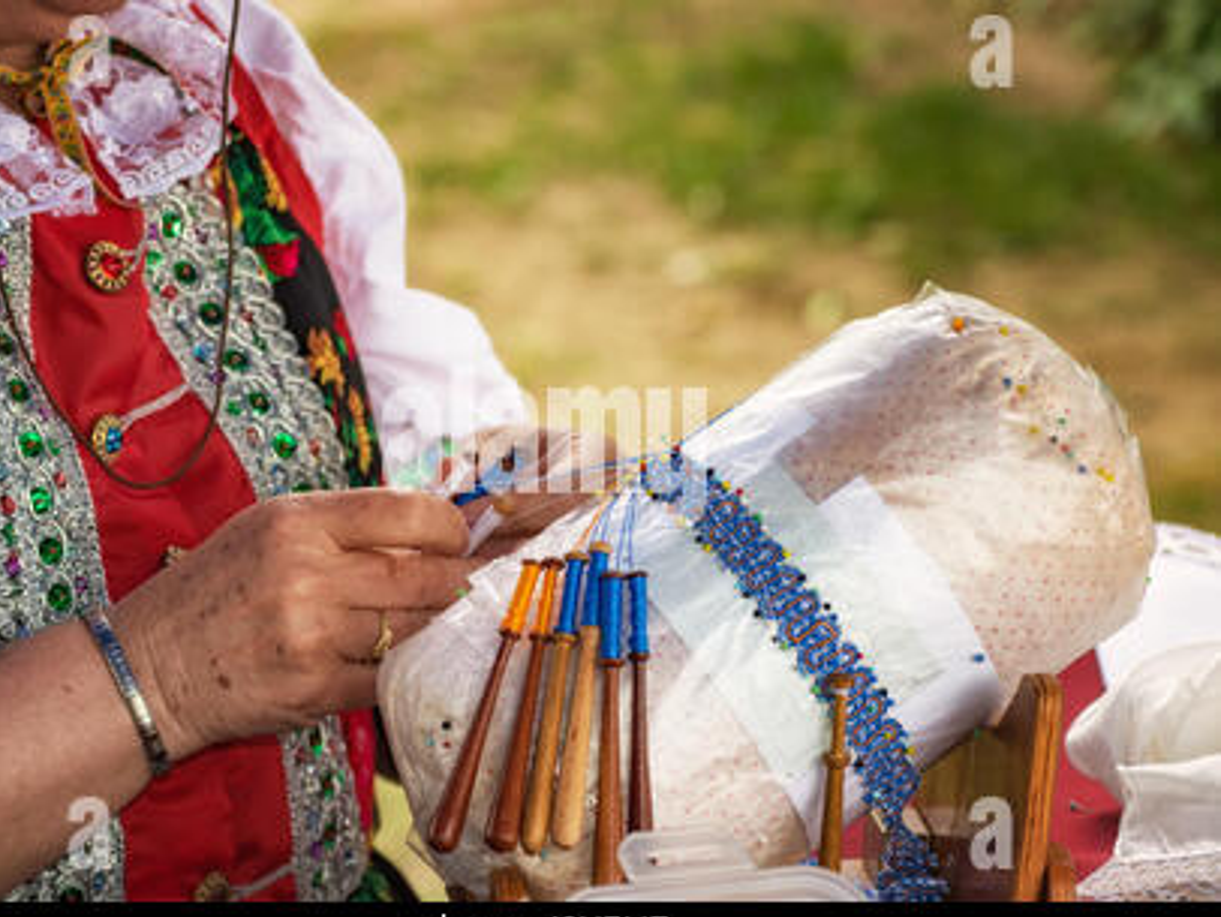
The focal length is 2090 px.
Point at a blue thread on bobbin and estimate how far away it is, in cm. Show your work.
Pixel: (612, 614)
Edges: (612, 659), (615, 572)
Size in the image = sqrt((615 - 612)^2 + (659 - 572)^2) = 87 px
Actual size: about 3.1 cm
Depth = focal length * actual size / size in the image = 2090 * 3.1 / 87 = 74.5 cm
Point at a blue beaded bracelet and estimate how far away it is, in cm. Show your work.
Pixel: (127, 690)
Edges: (94, 611), (163, 774)
Size in the image = sqrt((163 - 94)^2 + (774 - 611)^2) = 177 px
Actual size: about 6.9 cm
Depth = focal length * actual size / size in the image = 2090 * 6.9 / 177 = 81.5 cm
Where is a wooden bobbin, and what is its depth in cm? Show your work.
Pixel: (578, 729)
Edges: (566, 846), (599, 542)
Size in the image = sqrt((599 - 566)^2 + (846 - 542)^2) = 306 px
Actual size: about 10.7 cm
Depth = focal length * actual size / size in the image = 2090 * 10.7 / 306 = 73.1 cm
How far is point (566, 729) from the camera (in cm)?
74.1
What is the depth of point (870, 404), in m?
0.762
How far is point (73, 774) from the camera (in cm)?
79.6
